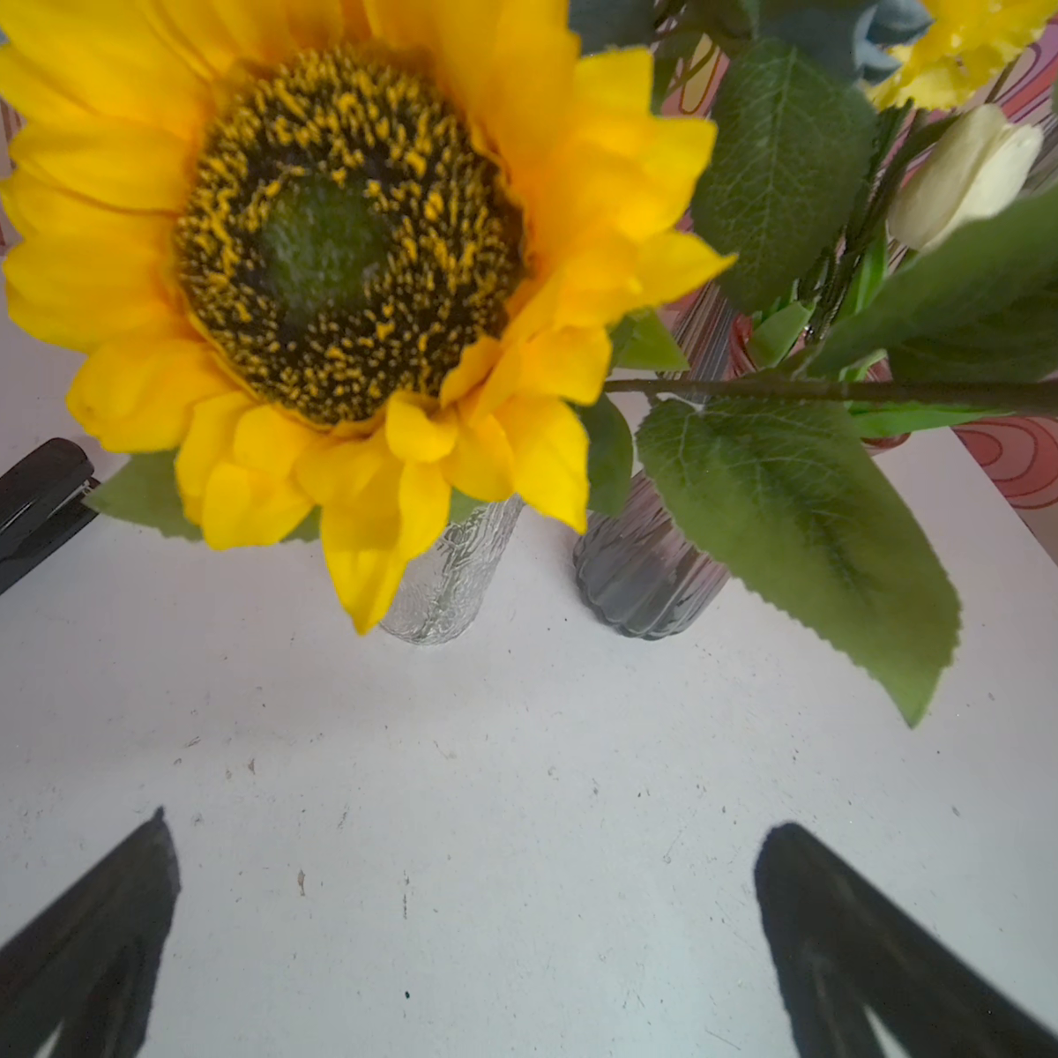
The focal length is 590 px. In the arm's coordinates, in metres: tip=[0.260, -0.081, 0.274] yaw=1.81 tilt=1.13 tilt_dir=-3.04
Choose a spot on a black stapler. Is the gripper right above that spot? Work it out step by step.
Black stapler: pixel (33, 512)
Where the gripper would land: (325, 949)
Offset right in the image ≈ -0.194 m
Offset up in the image ≈ 0.191 m
Image right, in the arm's axes = (cos(yaw), sin(yaw)) = (cos(1.81), sin(1.81)) = (-0.237, 0.972)
Image up, in the arm's axes = (-sin(yaw), cos(yaw)) = (-0.972, -0.237)
Move = offset right · image right + offset up · image up = -0.194 · (-0.237, 0.972) + 0.191 · (-0.972, -0.237) = (-0.140, -0.234) m
Goal = tip + move = (0.260, -0.081) + (-0.140, -0.234) = (0.120, -0.315) m
Length of the move = √((-0.140)² + (-0.234)²) = 0.273 m
Lined up (within 0.02 m)? 0.273 ≥ 0.02, so no
